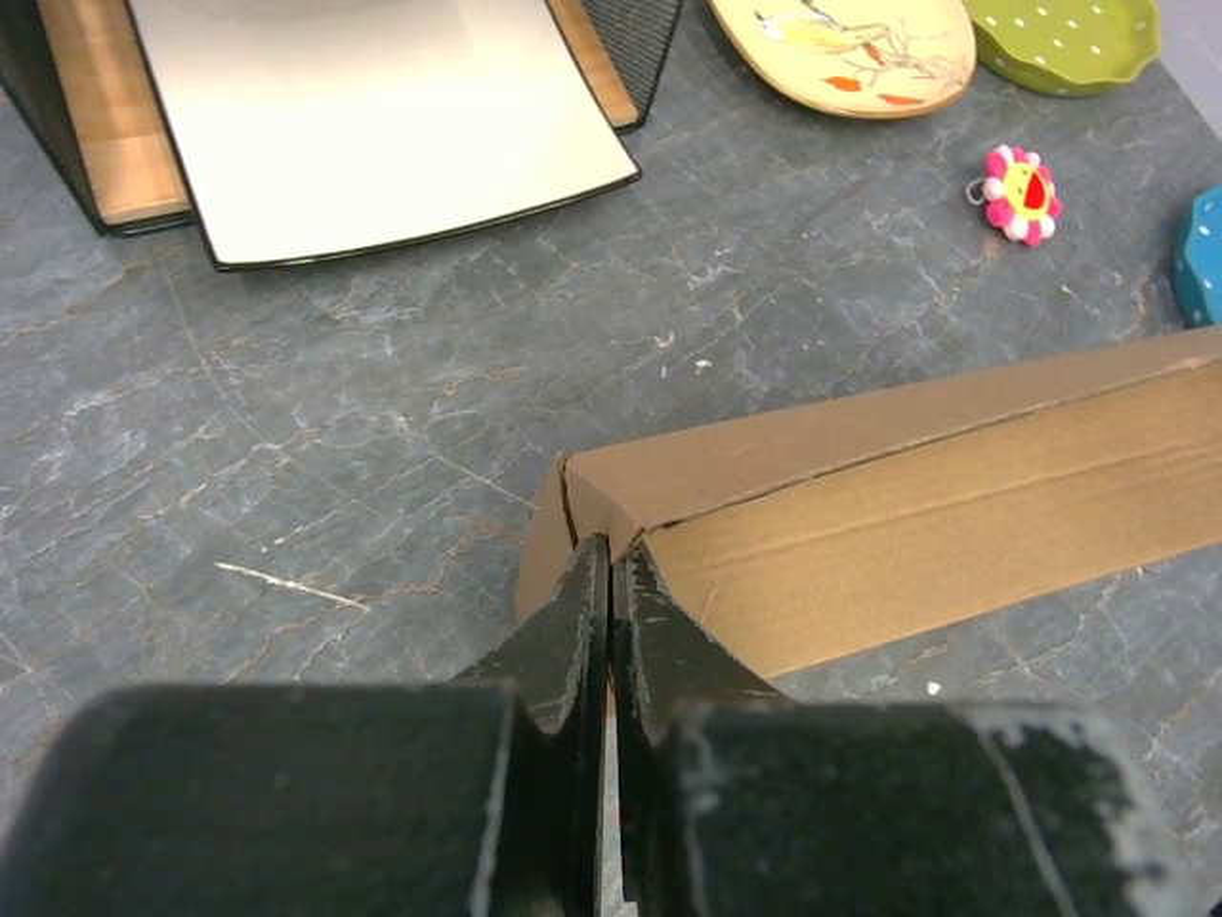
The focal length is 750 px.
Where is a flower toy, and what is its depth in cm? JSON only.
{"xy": [1016, 190], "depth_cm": 47.8}
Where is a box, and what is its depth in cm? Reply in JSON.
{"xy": [73, 75], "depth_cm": 36.8}
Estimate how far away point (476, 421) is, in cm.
36.8
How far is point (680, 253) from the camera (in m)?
0.430
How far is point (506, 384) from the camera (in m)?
0.378
